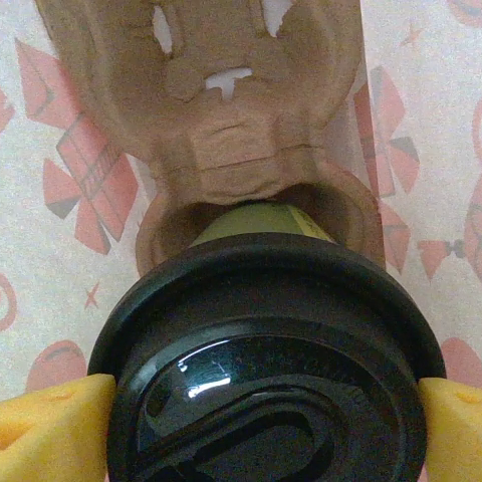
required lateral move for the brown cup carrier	left
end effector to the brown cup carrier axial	8.6 cm
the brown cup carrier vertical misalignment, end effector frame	up: 3.9 cm
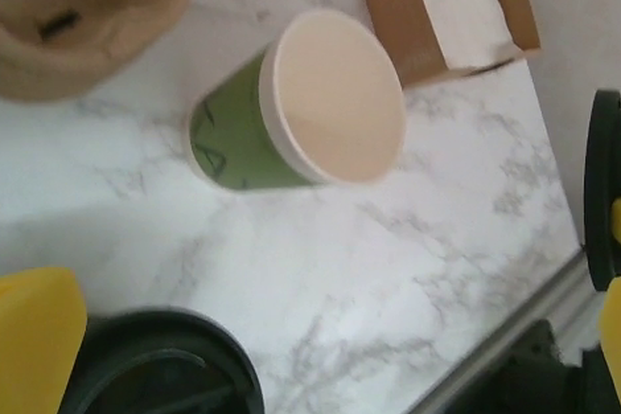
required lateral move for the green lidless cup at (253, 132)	left
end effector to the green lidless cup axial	14.3 cm
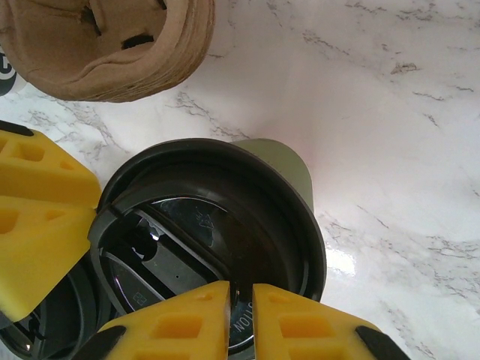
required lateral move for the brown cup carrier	left
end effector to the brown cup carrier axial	12.7 cm
